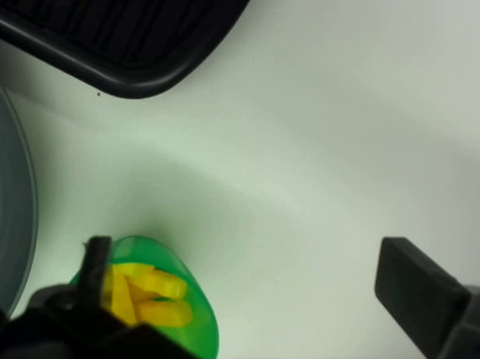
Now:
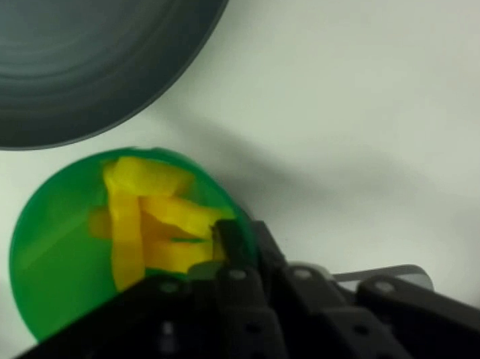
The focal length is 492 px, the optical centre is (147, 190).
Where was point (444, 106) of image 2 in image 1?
[239, 333]
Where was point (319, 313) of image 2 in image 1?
on the gripper
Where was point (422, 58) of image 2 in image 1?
[211, 296]
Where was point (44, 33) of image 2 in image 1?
out of view
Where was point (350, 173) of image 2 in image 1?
out of view
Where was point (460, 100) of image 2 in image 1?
[251, 327]
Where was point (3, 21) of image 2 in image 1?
out of view
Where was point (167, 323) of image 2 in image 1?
on the gripper
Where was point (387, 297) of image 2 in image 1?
on the gripper
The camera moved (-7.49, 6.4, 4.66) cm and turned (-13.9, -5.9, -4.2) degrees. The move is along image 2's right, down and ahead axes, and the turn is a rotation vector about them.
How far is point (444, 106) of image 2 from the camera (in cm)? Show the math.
In image 1: (239, 333)
Lens distortion: small
Without the rotation = (239, 333) rotated by (13.9, 5.9, 4.2) degrees = (282, 220)
Disparity in x = 282 − 444 = -162 px
Pixels from centre = 282 − 147 = 135 px
Depth = (focal length × move right − pixels from centre × move ahead) ÷ disparity = (492 × (-7.49) − 135 × 4.66) ÷ (-162) = (-3685.08 − 629.1) ÷ (-162) = -4314.18 ÷ (-162) = 26.6 cm
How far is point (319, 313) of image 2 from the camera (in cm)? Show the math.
In image 1: it moves with the camera, so can't triangulate
Estimated depth ≈ 10.5 cm
